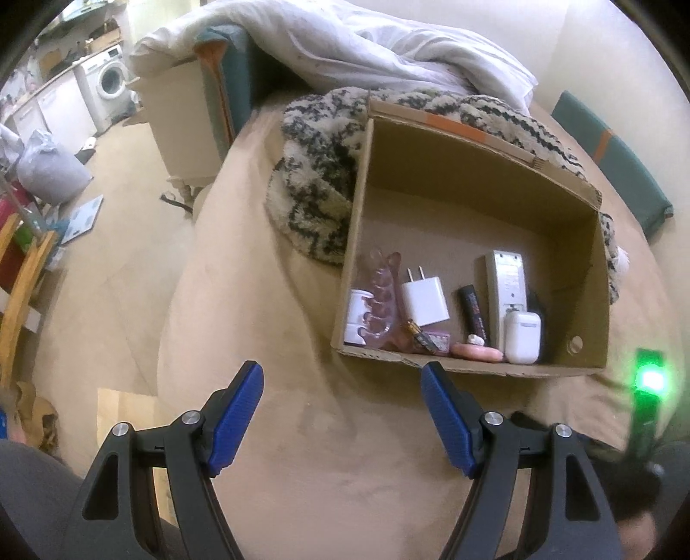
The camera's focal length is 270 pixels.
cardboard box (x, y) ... <474, 207>
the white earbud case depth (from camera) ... 221 mm.
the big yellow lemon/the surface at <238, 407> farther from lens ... No big yellow lemon visible.
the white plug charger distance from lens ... 238 mm.
